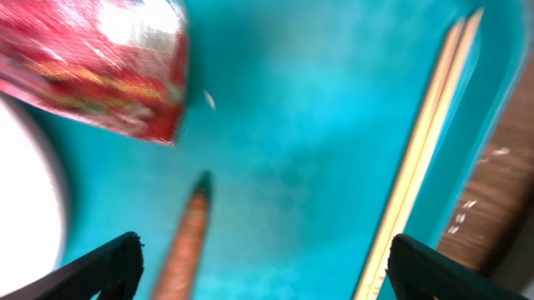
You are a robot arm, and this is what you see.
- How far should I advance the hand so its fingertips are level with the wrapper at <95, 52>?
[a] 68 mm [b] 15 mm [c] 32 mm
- a
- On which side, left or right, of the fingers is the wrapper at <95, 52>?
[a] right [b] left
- b
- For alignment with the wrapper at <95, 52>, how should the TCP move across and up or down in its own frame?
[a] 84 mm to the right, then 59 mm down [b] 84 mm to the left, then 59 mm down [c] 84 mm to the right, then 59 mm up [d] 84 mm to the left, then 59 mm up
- d
